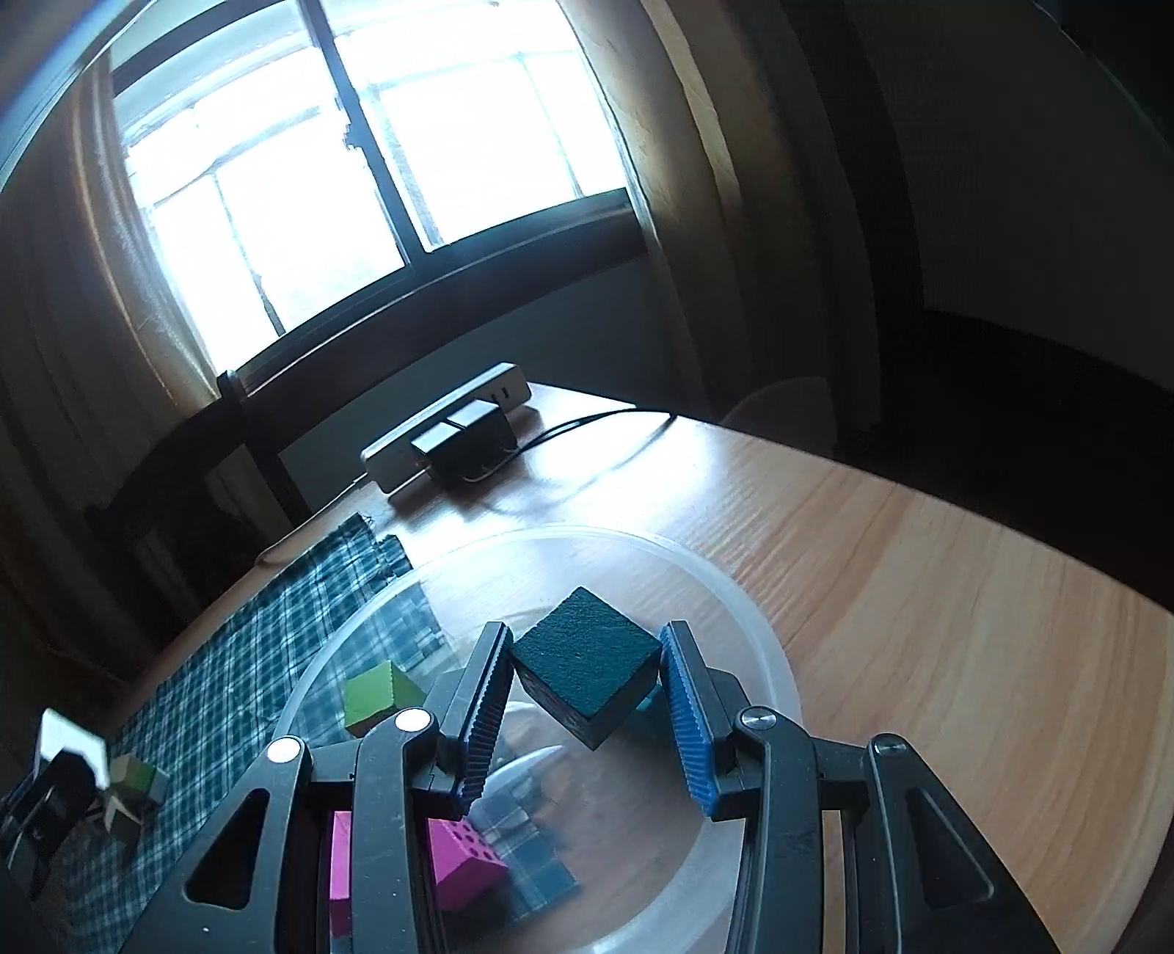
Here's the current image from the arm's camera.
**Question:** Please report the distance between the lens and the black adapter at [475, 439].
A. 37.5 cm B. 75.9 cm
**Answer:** A

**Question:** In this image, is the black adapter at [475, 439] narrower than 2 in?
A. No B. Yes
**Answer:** A

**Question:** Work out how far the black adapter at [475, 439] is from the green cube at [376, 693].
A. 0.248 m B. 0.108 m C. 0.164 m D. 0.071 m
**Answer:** A

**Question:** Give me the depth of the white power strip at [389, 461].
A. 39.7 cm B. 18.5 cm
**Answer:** A

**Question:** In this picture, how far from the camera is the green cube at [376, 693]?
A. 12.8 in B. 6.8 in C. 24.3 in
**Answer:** B

